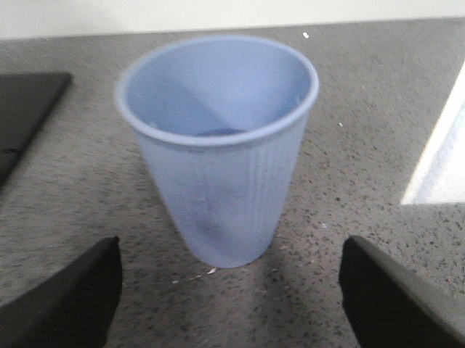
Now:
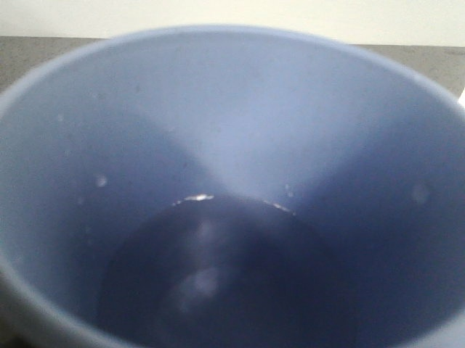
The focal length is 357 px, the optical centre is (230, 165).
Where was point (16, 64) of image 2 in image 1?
[104, 56]
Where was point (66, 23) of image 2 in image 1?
[135, 21]
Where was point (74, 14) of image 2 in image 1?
[141, 13]
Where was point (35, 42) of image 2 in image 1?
[114, 37]
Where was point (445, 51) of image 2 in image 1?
[457, 19]
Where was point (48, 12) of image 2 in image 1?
[122, 13]
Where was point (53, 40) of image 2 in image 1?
[127, 35]
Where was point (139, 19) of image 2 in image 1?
[189, 13]
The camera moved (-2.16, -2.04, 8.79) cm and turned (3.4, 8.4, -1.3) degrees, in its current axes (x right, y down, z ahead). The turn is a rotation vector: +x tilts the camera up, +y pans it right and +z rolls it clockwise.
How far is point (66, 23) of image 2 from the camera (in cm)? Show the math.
In image 1: (135, 21)
Lens distortion: small
With the camera's turn undone = (135, 21) rotated by (-3.4, -8.4, 1.3) degrees = (82, 36)
Disparity in x = 82 - 66 = 16 px
Pixels from centre = 82 - 230 = -148 px
Depth = (focal length * move right - pixels from centre * move ahead) / disparity = (357 * (-2.16) - (-148) * 8.79) / 16 = (-771.12 - (-1300.92)) / 16 = 529.8 / 16 = 33.1 cm
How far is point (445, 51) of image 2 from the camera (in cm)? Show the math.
In image 1: (457, 19)
Lens distortion: small
With the camera's turn undone = (457, 19) rotated by (-3.4, -8.4, 1.3) degrees = (388, 57)
Disparity in x = 388 - 445 = -57 px
Pixels from centre = 388 - 230 = 158 px
Depth = (focal length * move right - pixels from centre * move ahead) / disparity = (357 * (-2.16) - 158 * 8.79) / (-57) = (-771.12 - 1388.82) / (-57) = -2159.94 / (-57) = 37.9 cm
